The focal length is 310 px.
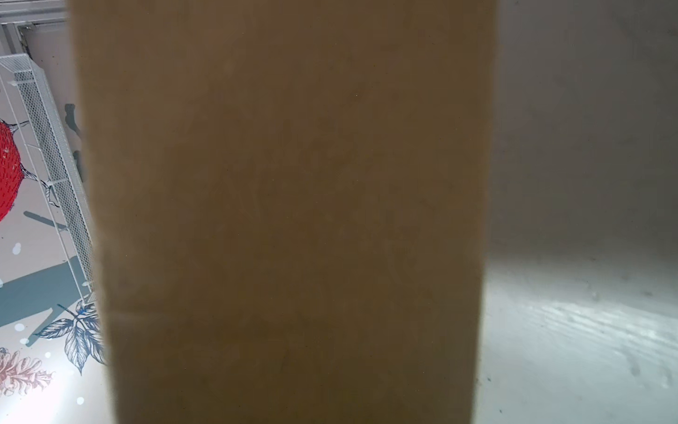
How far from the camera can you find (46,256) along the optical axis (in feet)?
1.994

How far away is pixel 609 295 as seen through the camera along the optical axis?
12.3cm

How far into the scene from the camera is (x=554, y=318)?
0.468 feet

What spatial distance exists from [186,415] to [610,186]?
138 mm

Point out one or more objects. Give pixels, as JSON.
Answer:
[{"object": "cardboard", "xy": [287, 247]}]

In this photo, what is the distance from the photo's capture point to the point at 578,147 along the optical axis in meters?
0.121

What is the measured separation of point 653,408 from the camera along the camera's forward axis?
0.120 metres

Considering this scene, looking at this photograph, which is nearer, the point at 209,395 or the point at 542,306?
the point at 209,395

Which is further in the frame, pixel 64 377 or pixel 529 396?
pixel 64 377

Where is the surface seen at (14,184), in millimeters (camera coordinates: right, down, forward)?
(-684, -55, 576)

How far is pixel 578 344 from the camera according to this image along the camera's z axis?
13.7 cm

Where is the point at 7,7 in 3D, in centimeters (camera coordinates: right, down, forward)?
(-63.4, -36.5, 53.7)

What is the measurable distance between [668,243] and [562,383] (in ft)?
0.234

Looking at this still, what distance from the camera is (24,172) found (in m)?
0.582

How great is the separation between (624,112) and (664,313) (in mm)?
60

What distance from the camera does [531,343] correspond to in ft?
0.508

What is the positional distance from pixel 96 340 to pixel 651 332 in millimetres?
906

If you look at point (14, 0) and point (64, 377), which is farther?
point (64, 377)
